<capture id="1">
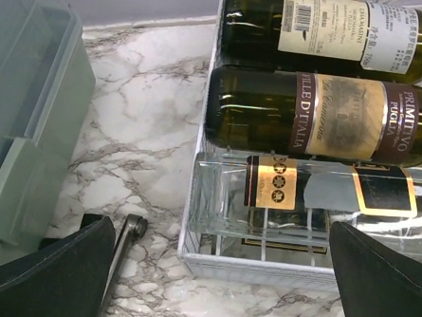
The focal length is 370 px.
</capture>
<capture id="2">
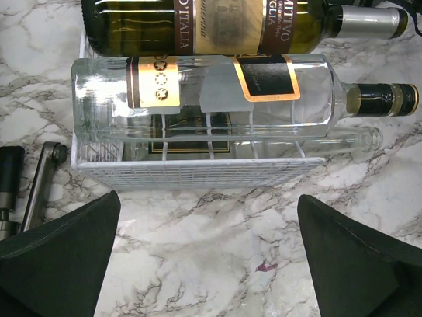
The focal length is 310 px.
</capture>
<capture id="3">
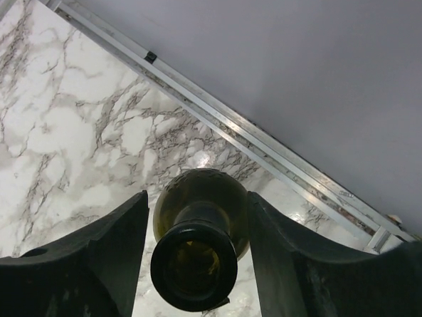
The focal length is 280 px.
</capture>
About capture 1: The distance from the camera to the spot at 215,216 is 275 millimeters.
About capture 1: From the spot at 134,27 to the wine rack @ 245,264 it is 418 millimeters.
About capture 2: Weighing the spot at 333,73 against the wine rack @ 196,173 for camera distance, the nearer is the spot at 333,73.
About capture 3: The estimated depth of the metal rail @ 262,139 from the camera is 412 millimeters.
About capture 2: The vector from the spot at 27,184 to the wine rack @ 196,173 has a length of 230 millimeters.
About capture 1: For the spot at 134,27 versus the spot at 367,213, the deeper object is the spot at 134,27.
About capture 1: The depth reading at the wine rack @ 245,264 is 275 millimeters.
